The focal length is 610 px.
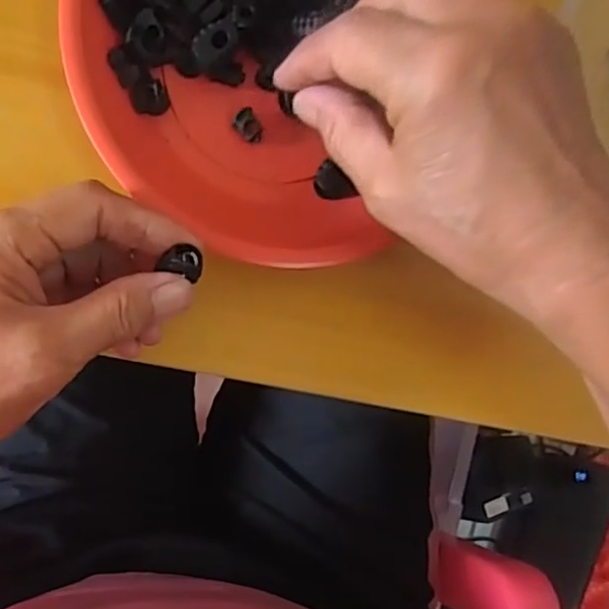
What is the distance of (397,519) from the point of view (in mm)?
415

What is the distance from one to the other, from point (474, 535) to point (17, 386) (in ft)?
2.016

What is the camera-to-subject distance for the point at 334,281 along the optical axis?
1.052 feet

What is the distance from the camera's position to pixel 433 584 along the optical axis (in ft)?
1.437

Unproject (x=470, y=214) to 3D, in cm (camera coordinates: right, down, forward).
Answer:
(5.2, -2.6, 24.1)

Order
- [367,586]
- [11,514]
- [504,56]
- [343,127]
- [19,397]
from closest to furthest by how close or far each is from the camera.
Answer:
[19,397] < [504,56] < [343,127] < [11,514] < [367,586]

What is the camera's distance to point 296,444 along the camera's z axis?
0.423 meters

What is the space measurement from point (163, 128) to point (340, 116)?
0.082m

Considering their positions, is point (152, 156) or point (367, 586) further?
point (367, 586)

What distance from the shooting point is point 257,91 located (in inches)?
12.66

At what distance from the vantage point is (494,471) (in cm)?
64.8

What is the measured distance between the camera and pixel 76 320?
0.691 ft

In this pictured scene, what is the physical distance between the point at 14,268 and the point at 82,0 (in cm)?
13.6

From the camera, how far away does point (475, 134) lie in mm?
234

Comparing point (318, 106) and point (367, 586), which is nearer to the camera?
point (318, 106)

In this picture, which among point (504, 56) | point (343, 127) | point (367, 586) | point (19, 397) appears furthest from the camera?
point (367, 586)

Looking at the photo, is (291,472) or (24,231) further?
(291,472)

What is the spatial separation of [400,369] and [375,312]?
3.3 centimetres

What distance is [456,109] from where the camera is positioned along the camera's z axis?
0.766ft

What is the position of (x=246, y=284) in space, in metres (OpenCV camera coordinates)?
(-0.030, -0.007, 0.306)

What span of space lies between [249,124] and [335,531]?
0.833 feet

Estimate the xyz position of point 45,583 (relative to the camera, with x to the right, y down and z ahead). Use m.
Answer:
(-0.153, 0.166, 0.315)

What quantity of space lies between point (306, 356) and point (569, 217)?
0.130m
